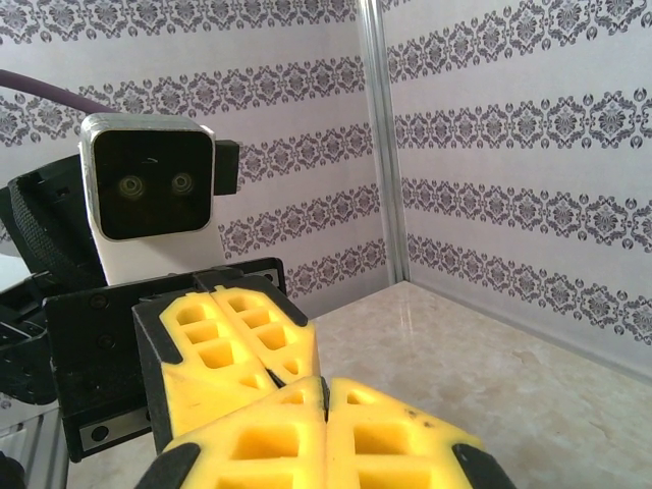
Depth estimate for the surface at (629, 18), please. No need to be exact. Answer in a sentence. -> I'd estimate 46 cm.
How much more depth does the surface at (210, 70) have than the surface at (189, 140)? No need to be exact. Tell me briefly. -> By about 55 cm.
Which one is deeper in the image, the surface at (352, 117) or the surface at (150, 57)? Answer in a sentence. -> It would be the surface at (352, 117).
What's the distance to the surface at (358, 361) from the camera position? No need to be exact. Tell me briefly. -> Maybe 68 cm.
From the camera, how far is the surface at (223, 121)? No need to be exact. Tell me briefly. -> Maybe 73 cm.
